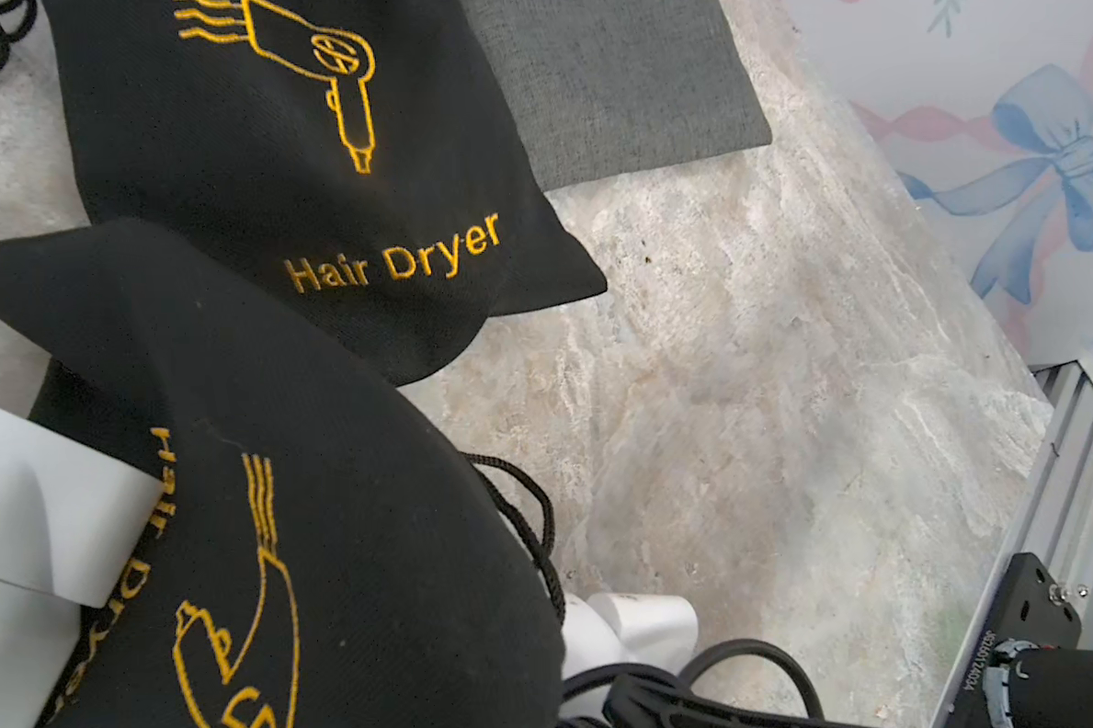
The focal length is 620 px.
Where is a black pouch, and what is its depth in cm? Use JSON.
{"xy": [288, 113], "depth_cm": 20.6}
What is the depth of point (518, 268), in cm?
25.1
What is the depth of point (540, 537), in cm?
29.5
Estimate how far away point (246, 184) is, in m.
0.214
